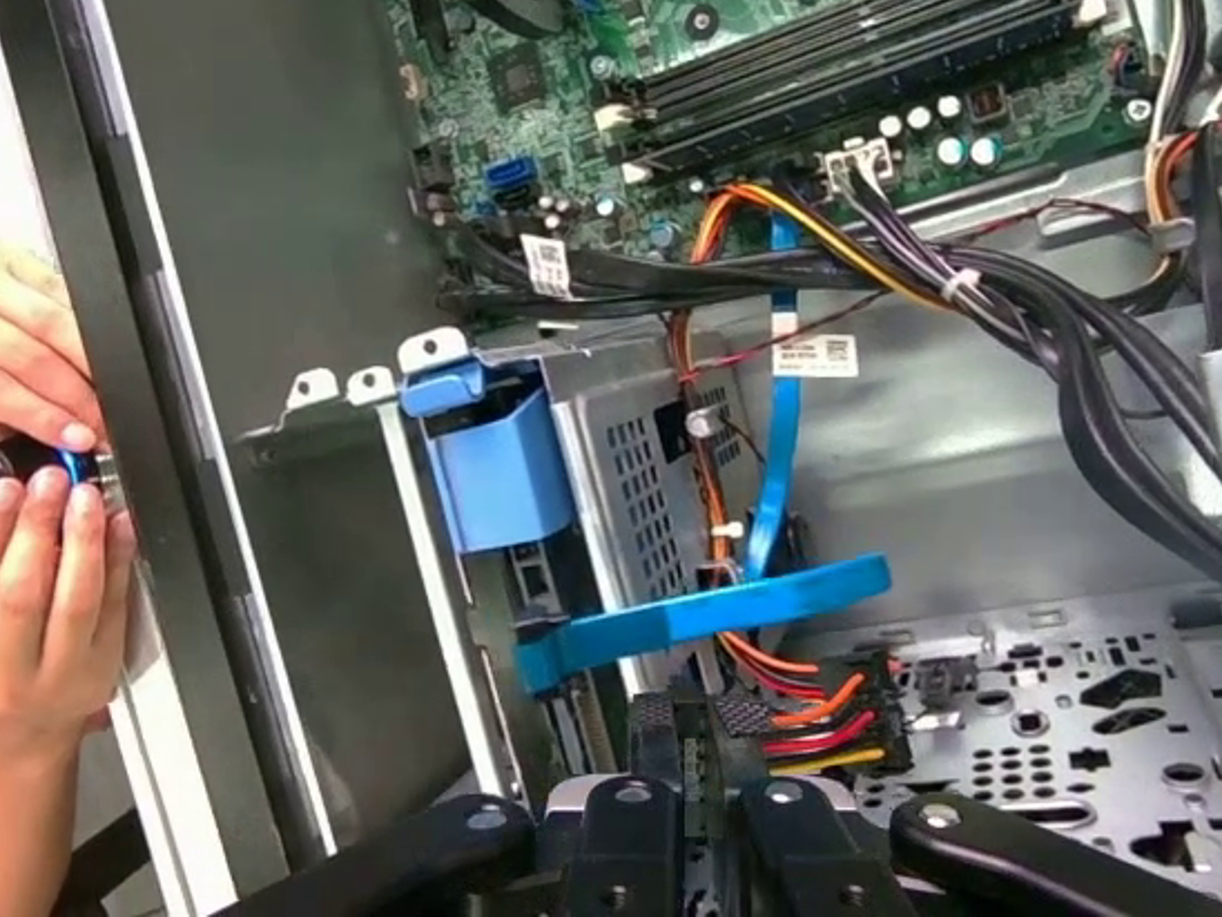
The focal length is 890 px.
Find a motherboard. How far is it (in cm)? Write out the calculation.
Position in the image: (638, 25)
Edges: (400, 52), (1142, 52)
Apparent span = 1142 - 400 = 742 px
Physical span: about 25.8 cm
Distance from the camera = focal length * physical span / apparent span = 890 * 25.8 / 742 = 30.9 cm
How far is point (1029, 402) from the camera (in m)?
0.295
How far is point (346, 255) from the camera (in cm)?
28.8
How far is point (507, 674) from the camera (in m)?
0.198
